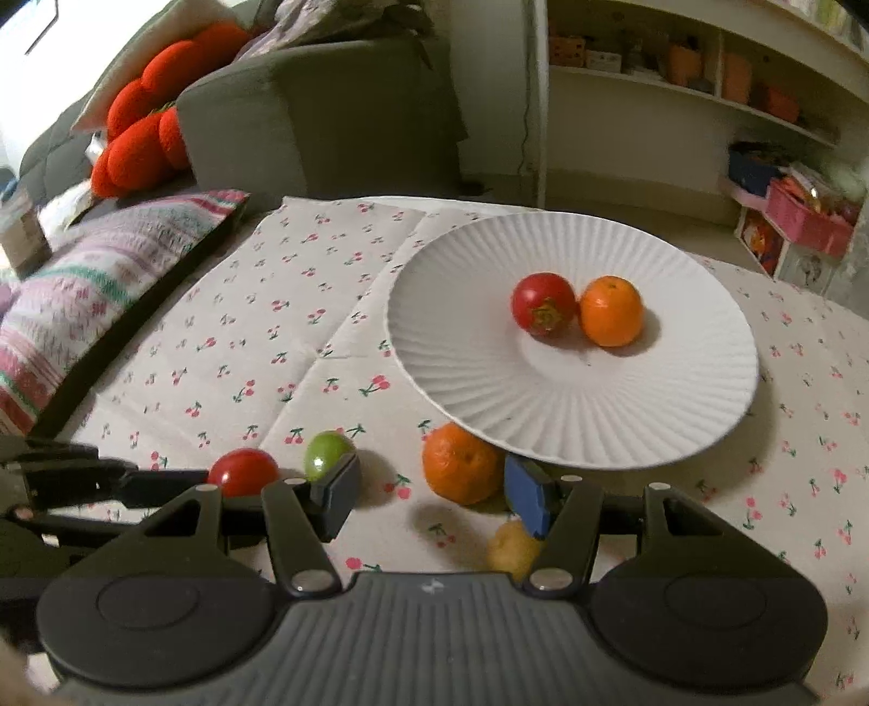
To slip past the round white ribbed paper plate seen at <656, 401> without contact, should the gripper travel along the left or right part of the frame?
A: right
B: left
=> B
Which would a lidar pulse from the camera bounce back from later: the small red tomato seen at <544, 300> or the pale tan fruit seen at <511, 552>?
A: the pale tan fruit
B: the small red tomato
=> B
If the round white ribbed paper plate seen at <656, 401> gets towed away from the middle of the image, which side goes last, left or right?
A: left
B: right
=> A
